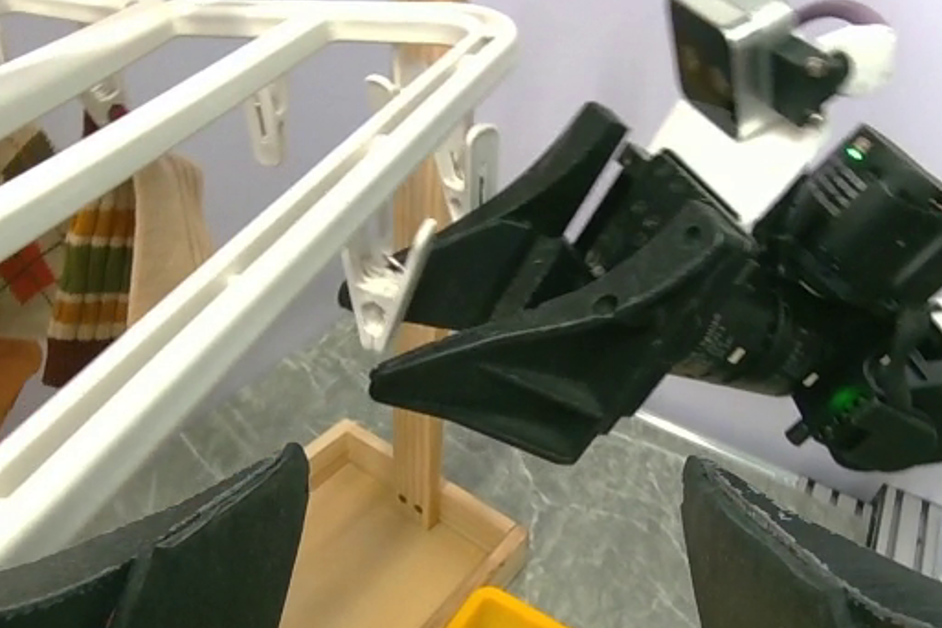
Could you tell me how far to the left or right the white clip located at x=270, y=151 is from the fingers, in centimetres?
left 11.7 centimetres

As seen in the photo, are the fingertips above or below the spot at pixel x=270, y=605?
above

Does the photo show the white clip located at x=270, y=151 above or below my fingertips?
above

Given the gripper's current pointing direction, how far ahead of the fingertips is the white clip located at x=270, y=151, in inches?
around 8.6 inches

